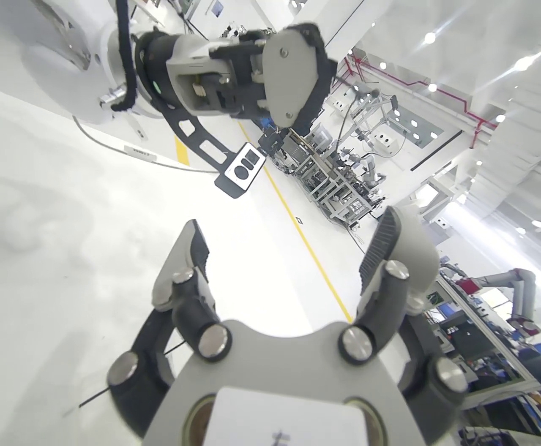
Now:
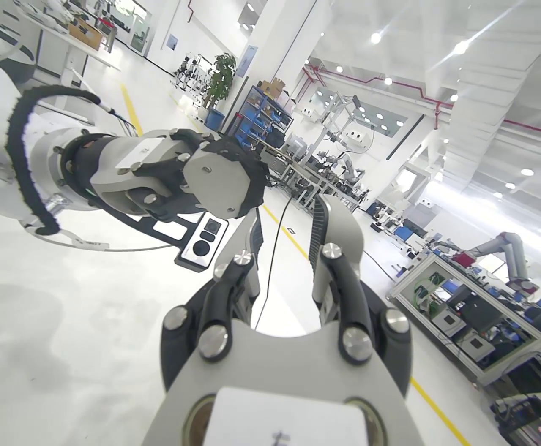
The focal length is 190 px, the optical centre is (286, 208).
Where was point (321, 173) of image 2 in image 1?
[340, 170]
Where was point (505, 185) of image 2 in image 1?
[532, 222]
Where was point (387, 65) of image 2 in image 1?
[435, 70]
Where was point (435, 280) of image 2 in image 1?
[433, 299]
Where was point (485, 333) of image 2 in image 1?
[471, 362]
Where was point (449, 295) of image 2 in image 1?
[442, 318]
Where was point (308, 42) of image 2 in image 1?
[357, 30]
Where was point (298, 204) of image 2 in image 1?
[311, 196]
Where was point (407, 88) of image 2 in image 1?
[451, 98]
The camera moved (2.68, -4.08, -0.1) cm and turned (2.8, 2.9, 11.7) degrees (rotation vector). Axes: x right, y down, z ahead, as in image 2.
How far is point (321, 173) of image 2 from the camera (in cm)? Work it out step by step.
Same point in image 1: (340, 170)
Lens distortion: small
Without the rotation = (340, 170) rotated by (-2.8, -2.9, -11.7) degrees = (322, 171)
Disparity in y = 171 - 173 = -2 px, too small to triangulate
Depth by eye ≈ 419.6 cm
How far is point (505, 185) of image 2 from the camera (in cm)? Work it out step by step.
Same point in image 1: (532, 222)
Lens distortion: small
Without the rotation = (532, 222) rotated by (-2.8, -2.9, -11.7) degrees = (506, 184)
Disparity in x = 506 - 505 = 1 px, too small to triangulate
Depth by eye ≈ 507.5 cm
